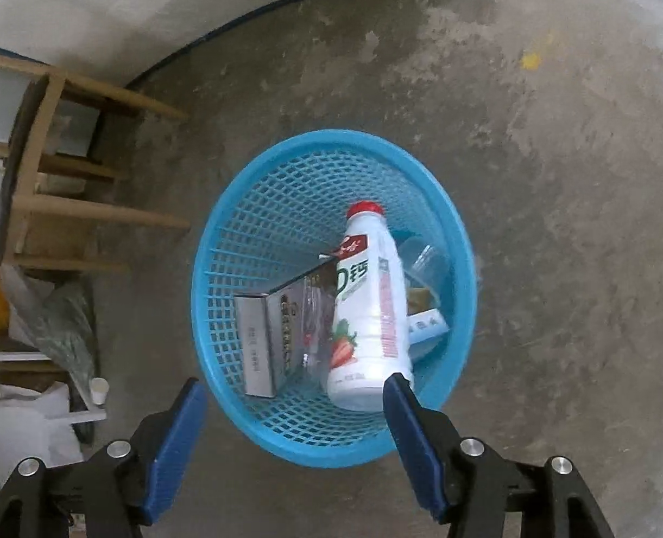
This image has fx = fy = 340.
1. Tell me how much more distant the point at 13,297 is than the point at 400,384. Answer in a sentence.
The point at 13,297 sits 77.7 centimetres further back.
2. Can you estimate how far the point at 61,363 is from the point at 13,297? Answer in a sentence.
My estimate is 37.0 centimetres.
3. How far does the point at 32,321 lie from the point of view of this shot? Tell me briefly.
Somewhere near 89.3 centimetres.
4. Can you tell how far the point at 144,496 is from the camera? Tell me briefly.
Approximately 5.0 centimetres.
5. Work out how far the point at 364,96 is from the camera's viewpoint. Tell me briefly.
Roughly 47.5 centimetres.
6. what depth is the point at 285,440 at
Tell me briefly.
Around 22.4 centimetres.
